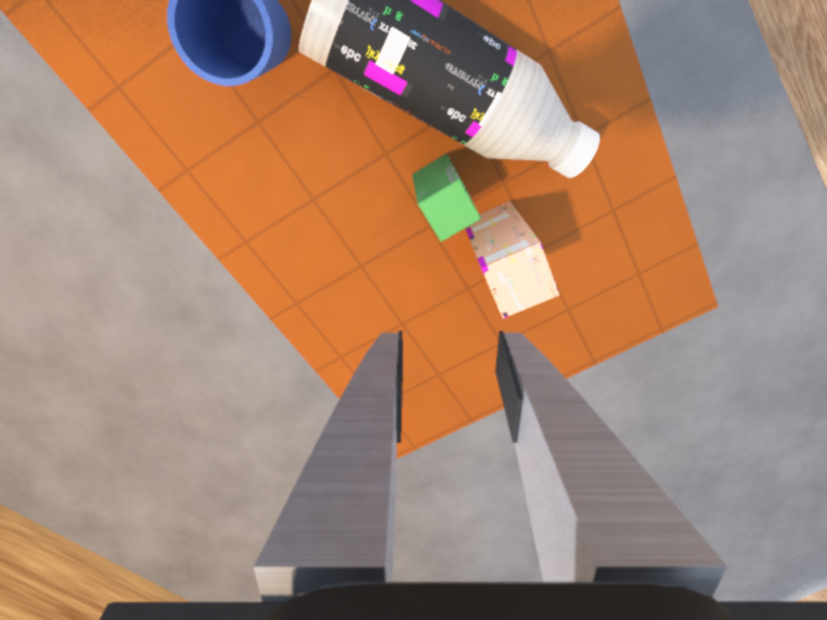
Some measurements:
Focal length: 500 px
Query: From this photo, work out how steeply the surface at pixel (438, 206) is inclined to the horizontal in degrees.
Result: 0
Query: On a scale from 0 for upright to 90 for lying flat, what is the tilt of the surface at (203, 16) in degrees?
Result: 2
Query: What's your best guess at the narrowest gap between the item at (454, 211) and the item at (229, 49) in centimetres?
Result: 10
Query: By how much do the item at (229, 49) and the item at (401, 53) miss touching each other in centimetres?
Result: 1
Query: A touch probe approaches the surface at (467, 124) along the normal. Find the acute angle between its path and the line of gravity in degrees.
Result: 36
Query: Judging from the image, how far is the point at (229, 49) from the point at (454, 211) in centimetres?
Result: 16
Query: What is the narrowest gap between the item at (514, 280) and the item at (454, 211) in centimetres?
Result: 2
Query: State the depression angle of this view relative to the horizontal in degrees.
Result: 61
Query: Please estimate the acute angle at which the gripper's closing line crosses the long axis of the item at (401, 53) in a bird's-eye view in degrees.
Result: 28
